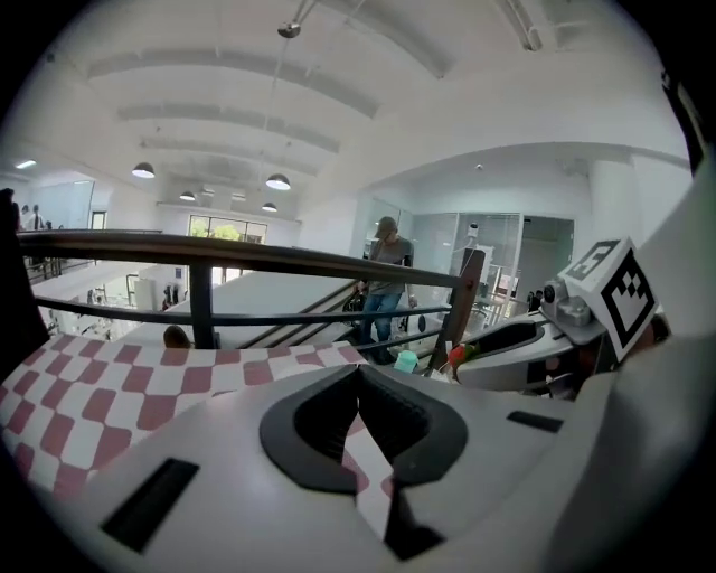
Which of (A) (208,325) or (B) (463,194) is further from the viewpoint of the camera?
(B) (463,194)

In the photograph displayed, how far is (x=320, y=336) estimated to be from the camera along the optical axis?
2.019 meters

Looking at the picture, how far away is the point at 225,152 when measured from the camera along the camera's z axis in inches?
112.52

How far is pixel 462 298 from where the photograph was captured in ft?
4.014

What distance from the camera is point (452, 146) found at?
125.2 cm

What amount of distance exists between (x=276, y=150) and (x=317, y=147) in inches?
40.20

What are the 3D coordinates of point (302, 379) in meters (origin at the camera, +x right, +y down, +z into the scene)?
(-0.028, 0.049, 0.078)

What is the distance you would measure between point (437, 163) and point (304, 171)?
3.817 m

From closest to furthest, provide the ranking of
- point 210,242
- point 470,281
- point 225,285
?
1. point 210,242
2. point 470,281
3. point 225,285

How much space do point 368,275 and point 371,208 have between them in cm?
304.6

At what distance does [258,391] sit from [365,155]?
323.5 cm

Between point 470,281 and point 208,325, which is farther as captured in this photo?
point 470,281

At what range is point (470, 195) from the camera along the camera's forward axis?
8.272 feet

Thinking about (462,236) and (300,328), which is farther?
(462,236)

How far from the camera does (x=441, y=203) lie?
3112mm

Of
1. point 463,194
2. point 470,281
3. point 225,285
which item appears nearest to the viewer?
point 470,281

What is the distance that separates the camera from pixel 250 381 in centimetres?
29.0

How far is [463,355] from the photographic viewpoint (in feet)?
0.421

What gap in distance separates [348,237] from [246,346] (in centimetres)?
238.9

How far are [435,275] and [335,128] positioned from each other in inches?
141.58

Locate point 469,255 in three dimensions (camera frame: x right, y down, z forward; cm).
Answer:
(89.8, -23.5, 119.8)

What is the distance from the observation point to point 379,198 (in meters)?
3.302

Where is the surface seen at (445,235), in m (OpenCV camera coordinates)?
(1.872, -1.046, 3.253)
